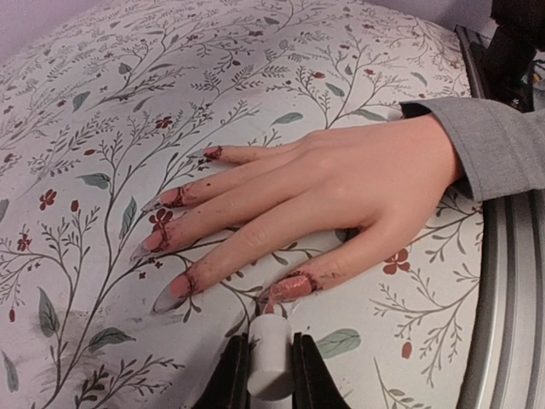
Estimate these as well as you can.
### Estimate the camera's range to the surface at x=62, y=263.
138 mm

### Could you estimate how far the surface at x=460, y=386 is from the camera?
103 mm

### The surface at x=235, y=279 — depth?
139 mm

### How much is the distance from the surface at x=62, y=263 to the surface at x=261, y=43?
279 mm

